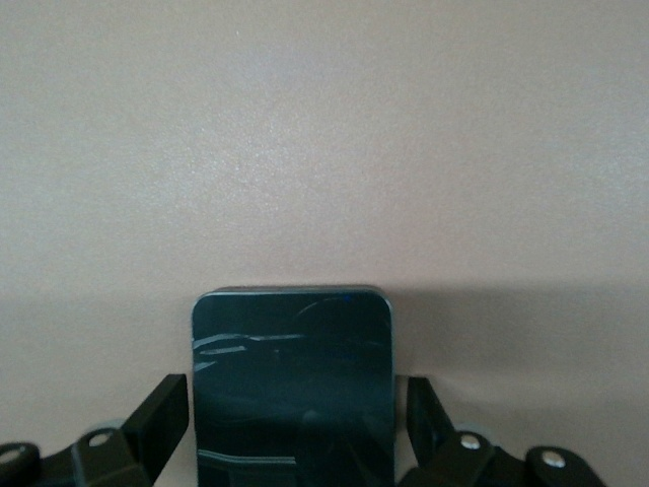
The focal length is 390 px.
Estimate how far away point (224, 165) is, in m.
0.15
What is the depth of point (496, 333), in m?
0.15
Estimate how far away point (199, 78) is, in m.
0.16
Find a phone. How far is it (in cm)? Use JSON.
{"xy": [294, 364], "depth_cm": 13.7}
